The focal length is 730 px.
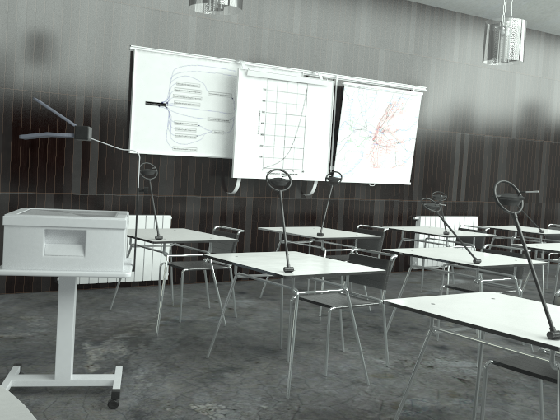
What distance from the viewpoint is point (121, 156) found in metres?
6.75

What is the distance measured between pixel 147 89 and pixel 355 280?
10.3ft

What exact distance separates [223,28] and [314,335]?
11.4 feet

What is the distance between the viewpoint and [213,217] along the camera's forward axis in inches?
290

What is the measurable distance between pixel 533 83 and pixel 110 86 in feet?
20.0

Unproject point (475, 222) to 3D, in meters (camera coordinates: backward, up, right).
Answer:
(-9.46, -0.16, 2.53)

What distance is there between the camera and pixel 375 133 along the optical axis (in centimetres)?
833

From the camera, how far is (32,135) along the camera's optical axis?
3.51 metres

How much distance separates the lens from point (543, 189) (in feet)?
33.9

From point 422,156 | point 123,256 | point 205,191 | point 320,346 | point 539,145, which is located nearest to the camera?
point 123,256

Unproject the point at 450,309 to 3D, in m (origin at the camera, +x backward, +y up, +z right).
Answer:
(-3.02, -0.41, 0.70)

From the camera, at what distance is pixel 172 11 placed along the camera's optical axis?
22.8ft

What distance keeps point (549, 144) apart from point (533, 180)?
0.61m

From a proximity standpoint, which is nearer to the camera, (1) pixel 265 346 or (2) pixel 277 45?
(1) pixel 265 346

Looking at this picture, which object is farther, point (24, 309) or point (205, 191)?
point (205, 191)

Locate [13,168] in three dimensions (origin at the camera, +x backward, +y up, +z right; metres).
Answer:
(-6.22, 0.36, -2.27)

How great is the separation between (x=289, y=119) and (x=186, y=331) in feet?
9.86

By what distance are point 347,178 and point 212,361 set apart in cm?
413

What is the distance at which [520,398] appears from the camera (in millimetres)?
4052

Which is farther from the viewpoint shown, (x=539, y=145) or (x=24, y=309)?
(x=539, y=145)

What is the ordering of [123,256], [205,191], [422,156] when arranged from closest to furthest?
1. [123,256]
2. [205,191]
3. [422,156]

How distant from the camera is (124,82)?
6.73 meters

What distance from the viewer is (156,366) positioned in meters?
4.31
